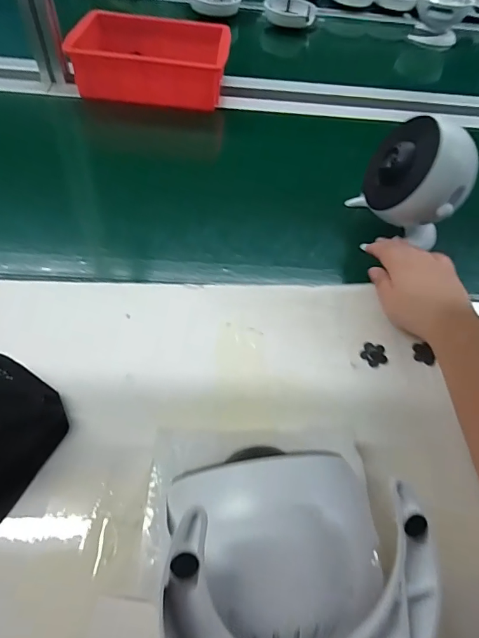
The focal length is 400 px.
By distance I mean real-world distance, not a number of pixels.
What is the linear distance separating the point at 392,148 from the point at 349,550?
15.86 inches

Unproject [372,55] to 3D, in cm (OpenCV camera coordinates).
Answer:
(34.2, -67.8, 101.5)

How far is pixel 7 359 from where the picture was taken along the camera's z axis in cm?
32.6

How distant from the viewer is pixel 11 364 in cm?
32.2

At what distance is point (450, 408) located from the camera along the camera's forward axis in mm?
335

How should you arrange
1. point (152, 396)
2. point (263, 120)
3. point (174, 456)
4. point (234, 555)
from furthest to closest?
point (263, 120)
point (152, 396)
point (174, 456)
point (234, 555)

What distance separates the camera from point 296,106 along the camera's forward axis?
76.3 cm

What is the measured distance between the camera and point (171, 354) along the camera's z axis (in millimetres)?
369

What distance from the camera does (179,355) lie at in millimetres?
369

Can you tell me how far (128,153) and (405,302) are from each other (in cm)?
62.9

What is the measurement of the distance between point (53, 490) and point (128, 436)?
0.06 meters

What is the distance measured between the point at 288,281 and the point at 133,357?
18.2 cm

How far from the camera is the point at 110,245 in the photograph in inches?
34.33

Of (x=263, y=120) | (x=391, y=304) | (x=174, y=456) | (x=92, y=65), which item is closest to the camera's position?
(x=174, y=456)

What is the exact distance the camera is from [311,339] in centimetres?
39.0

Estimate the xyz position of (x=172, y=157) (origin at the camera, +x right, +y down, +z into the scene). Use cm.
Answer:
(-13.4, -32.2, 78.4)

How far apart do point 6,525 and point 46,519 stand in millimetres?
25

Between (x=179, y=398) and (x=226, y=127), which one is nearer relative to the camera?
(x=179, y=398)

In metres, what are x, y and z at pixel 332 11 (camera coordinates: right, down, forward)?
(0.255, -0.846, 1.082)

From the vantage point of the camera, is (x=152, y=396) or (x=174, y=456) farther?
(x=152, y=396)

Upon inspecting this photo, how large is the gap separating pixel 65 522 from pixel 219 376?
0.16 meters

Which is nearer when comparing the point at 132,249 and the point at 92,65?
the point at 92,65

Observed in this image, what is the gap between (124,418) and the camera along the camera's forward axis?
12.82 inches
